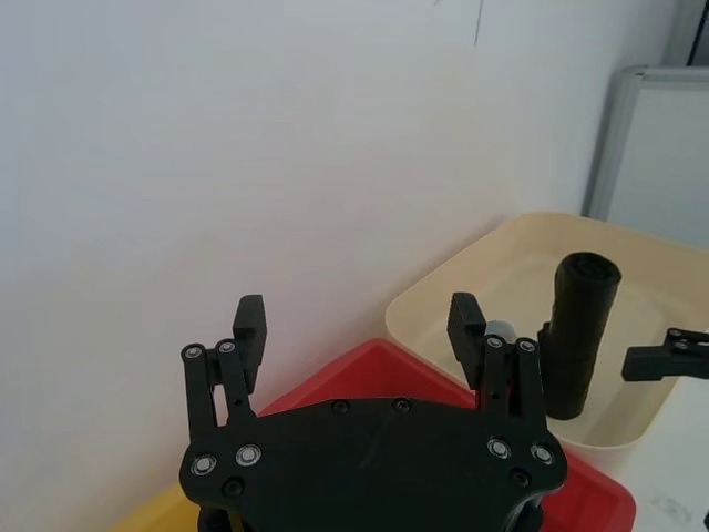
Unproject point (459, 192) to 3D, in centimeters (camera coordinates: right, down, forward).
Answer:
(13.5, -9.6, 55.6)

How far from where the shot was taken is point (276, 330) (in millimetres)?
389

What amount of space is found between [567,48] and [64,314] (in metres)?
0.714

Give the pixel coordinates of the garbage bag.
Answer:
(576, 334)

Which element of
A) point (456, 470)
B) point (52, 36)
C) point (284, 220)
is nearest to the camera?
point (456, 470)

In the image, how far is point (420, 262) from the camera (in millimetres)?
537

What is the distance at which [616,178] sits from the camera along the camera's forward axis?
983mm

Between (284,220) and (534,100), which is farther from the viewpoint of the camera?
(534,100)

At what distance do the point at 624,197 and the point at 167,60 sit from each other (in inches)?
40.65

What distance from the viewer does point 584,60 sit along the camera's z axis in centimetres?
69.6

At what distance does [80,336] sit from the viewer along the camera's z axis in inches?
10.40

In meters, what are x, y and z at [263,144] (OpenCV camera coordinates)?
(-0.067, -0.092, 0.324)

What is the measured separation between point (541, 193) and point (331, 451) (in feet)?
2.393

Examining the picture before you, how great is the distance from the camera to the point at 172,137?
27.2 cm

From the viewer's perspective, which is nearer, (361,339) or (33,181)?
(33,181)

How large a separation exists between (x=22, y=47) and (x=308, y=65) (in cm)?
18.3

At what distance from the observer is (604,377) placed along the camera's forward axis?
1.604 ft

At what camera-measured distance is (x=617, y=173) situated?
97.3 centimetres
